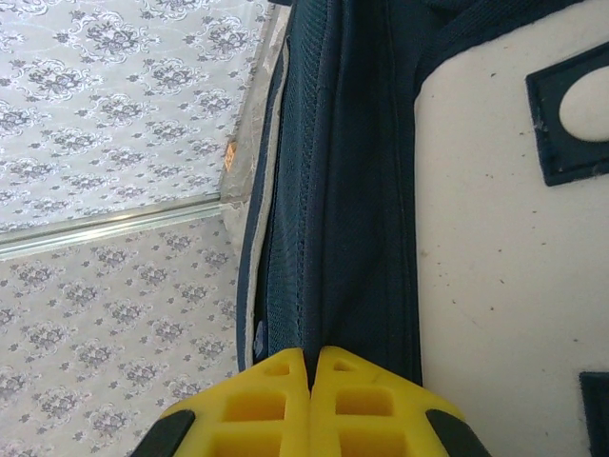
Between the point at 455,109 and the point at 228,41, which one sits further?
the point at 228,41

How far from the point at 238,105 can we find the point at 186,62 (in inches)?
4.86

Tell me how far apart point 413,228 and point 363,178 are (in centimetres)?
2.2

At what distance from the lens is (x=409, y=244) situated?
0.365 ft

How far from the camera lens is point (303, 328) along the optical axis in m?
0.093

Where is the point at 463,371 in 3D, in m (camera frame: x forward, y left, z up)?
(0.096, -0.041, -0.037)

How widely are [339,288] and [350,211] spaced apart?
0.021m

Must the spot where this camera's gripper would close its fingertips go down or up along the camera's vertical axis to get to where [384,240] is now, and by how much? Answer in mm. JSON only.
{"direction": "up", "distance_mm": 32}

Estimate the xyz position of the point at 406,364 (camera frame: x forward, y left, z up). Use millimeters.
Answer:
(106, -29, -39)

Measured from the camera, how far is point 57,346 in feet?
2.073

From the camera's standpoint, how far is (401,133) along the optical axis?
0.375 ft

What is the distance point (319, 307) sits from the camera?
0.307 ft

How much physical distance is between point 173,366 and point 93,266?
243 millimetres

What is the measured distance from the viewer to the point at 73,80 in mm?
424

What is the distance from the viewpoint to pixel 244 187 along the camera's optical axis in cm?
62.2

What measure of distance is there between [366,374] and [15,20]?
448 millimetres

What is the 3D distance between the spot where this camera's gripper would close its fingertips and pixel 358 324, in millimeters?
19

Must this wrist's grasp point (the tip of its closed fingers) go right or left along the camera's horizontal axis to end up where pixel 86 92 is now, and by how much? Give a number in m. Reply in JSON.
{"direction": "left", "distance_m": 0.268}

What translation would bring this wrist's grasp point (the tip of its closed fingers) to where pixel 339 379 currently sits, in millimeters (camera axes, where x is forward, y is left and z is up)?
(-18, -6, 5)

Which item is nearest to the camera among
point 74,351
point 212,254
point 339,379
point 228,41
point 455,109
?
point 339,379

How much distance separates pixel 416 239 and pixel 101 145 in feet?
1.841

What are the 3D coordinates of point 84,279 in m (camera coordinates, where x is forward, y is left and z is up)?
(0.687, 0.413, -0.094)

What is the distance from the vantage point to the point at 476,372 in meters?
0.094

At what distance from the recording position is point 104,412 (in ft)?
2.018

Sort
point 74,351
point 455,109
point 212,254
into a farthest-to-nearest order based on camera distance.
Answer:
point 212,254, point 74,351, point 455,109

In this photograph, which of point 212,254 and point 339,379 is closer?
point 339,379
